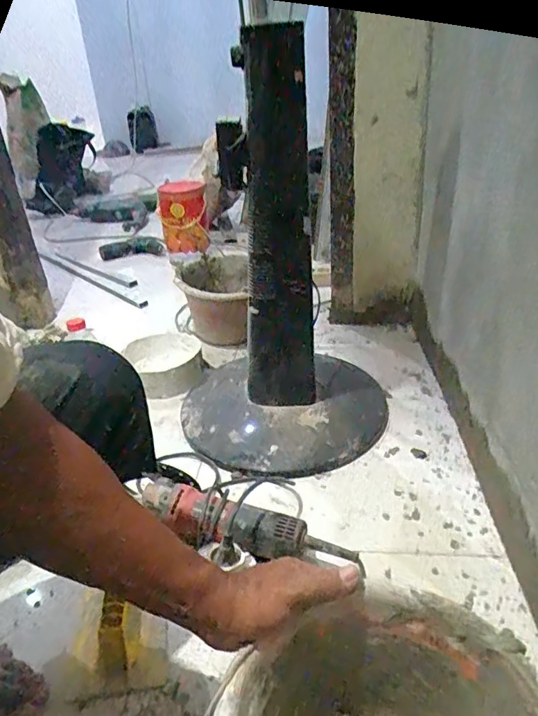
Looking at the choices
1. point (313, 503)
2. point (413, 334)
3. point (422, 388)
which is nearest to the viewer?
point (313, 503)

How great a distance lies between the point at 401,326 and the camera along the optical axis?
118.9cm

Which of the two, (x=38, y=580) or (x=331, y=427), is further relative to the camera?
(x=331, y=427)

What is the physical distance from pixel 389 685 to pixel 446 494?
0.34 meters

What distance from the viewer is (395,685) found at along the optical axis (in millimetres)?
504

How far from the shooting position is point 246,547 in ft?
2.19

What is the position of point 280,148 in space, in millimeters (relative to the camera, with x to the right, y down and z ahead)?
(17, -316, 781)

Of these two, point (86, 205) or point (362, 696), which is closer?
point (362, 696)

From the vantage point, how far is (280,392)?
101.2 cm

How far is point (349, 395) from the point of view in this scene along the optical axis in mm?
957

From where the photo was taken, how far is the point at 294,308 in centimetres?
92.3

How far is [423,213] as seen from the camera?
3.410ft

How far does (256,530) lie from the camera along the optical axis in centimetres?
68.0

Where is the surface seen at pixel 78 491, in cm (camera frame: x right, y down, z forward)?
(-14.9, 10.4, 40.5)

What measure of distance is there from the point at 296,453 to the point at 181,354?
0.44m

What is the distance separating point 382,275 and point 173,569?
0.93 m

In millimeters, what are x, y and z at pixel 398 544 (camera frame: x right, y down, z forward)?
(180, 260, 721)

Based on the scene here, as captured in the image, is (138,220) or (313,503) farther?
(138,220)

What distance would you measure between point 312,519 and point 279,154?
54.8cm

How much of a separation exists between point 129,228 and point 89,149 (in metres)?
0.72

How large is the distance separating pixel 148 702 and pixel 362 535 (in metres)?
0.34

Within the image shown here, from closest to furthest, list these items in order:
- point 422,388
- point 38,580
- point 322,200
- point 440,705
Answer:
point 440,705, point 38,580, point 422,388, point 322,200

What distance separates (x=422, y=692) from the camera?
489 millimetres
